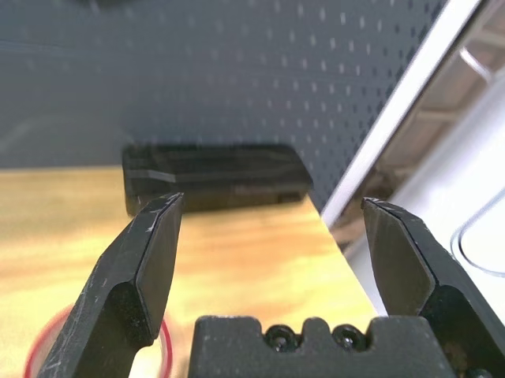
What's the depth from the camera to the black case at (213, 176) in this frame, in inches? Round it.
Looks like 12 in.
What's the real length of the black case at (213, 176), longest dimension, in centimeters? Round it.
About 20 cm, I think.
